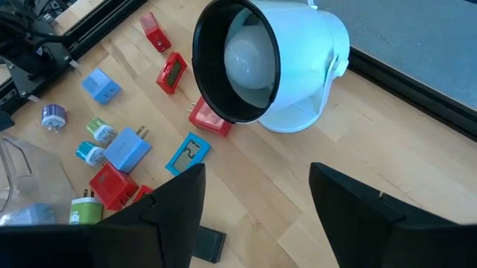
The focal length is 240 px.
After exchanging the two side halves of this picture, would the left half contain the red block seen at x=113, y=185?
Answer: no
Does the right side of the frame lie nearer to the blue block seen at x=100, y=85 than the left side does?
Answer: no
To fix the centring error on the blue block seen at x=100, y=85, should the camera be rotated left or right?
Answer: left
